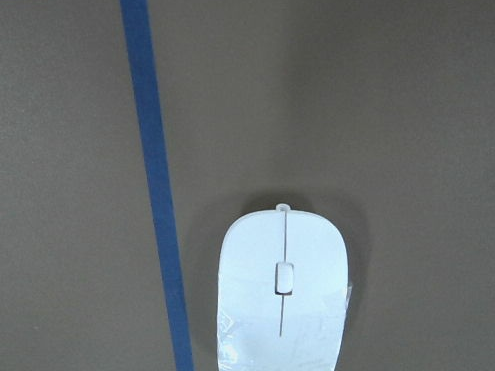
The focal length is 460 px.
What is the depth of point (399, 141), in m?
0.202
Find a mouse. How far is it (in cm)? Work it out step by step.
Location: (282, 273)
Endpoints: (218, 291), (349, 291)
Size in the image = 349 - 218 = 131 px
Real size ≈ 6.0 cm
Distance = focal length · real size / size in the image = 460 · 6.0 / 131 = 21.1 cm
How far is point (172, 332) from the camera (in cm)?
25.1
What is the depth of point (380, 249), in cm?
22.8
